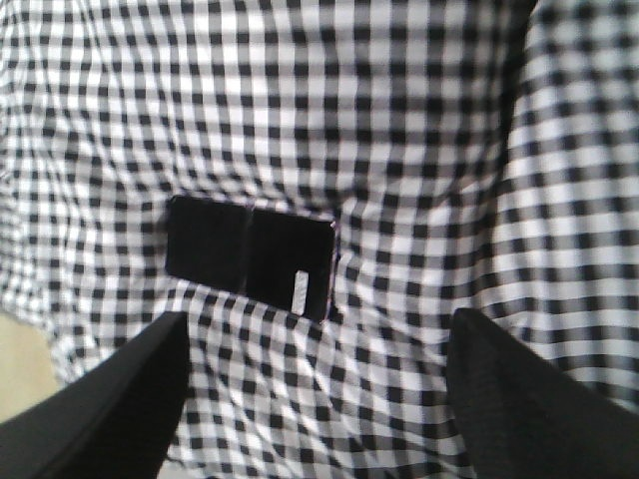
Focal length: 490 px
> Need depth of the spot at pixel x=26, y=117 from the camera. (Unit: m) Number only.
0.45
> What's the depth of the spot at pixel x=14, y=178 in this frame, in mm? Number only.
480
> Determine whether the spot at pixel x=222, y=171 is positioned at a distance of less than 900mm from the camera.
Yep
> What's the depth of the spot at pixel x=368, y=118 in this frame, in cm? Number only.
31
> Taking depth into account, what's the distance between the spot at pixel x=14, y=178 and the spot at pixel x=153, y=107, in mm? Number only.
192
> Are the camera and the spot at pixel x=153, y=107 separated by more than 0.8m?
Nope
